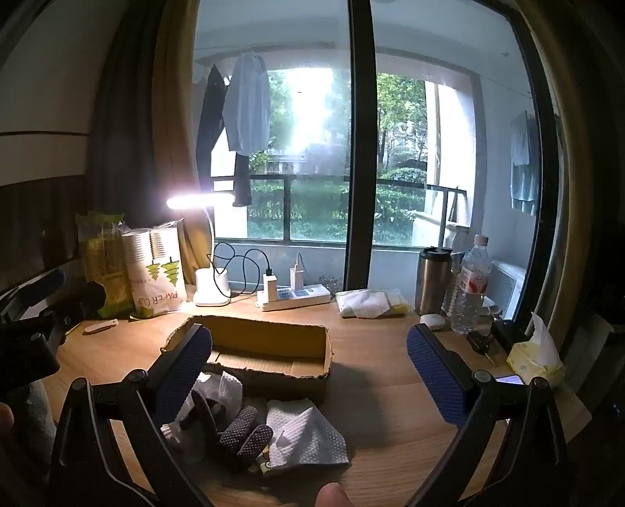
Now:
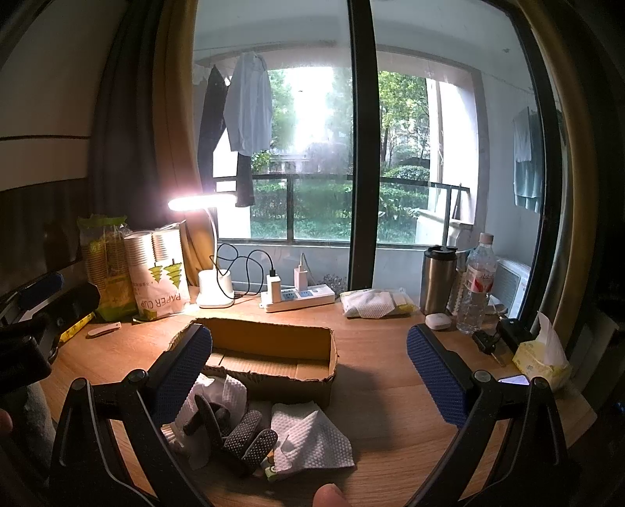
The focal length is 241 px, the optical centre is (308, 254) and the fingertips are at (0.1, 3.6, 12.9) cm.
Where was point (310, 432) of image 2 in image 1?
[305, 428]
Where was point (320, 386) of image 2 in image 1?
[315, 383]
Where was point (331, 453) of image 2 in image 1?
[325, 449]
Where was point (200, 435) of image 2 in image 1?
[195, 430]
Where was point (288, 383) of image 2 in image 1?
[283, 380]
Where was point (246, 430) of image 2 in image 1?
[242, 426]
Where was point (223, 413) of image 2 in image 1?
[219, 409]
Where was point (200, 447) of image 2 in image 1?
[195, 442]
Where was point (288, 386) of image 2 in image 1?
[283, 382]
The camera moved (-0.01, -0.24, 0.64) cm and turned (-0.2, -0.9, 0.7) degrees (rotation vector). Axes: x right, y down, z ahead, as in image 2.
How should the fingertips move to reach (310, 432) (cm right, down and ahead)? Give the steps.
Same point in image 1: (305, 428)
Lens distortion: too large to triangulate
Depth by eye ≈ 22.3 cm
Right of the camera ≈ 0.2 cm
Down from the camera ≈ 20.7 cm
Offset = (right, down, depth) − fingertips = (0.2, 20.7, 22.3) − (0.1, 3.6, 12.9) = (0.1, 17.1, 9.4) cm
Would the fingertips close on that exact spot? no
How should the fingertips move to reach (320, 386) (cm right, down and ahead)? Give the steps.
Same point in image 1: (315, 383)
Lens distortion: too large to triangulate
Depth by eye ≈ 28.0 cm
Right of the camera ≈ 1.6 cm
Down from the camera ≈ 17.2 cm
Offset = (right, down, depth) − fingertips = (1.6, 17.2, 28.0) − (0.1, 3.6, 12.9) = (1.5, 13.6, 15.1) cm
Would the fingertips close on that exact spot? no
